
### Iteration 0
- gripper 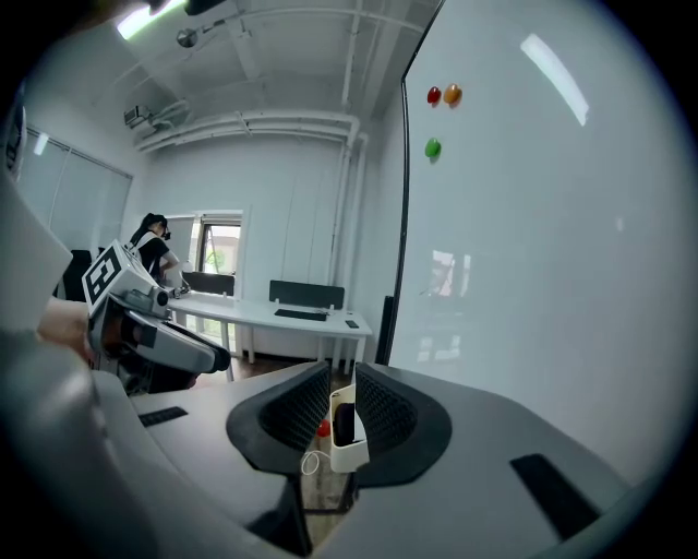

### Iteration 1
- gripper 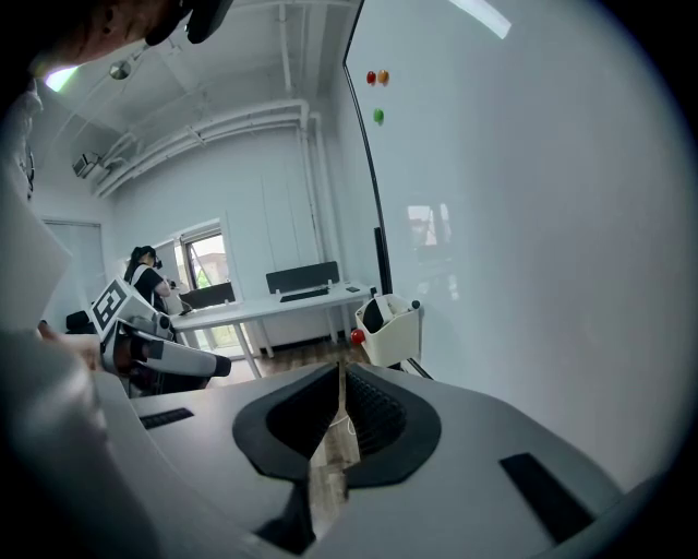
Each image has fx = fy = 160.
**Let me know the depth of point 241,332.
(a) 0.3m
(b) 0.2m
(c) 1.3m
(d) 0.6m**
c

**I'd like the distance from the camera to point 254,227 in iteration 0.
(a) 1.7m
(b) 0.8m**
a

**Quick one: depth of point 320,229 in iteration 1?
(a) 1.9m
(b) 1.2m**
a

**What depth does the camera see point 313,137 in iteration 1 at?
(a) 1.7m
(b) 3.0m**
a

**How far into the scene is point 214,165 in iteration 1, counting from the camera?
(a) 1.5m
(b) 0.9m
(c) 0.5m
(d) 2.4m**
a

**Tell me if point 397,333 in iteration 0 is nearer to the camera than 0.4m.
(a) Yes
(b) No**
a

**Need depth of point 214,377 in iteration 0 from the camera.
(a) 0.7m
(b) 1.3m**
b

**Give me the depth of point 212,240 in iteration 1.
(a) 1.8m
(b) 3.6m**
a

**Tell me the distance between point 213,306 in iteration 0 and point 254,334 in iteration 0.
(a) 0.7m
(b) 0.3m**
a

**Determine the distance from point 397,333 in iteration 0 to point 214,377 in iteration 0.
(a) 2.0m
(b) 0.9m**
a

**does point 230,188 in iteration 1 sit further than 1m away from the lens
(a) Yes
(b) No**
a

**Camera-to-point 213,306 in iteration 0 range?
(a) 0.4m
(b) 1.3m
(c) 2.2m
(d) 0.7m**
b

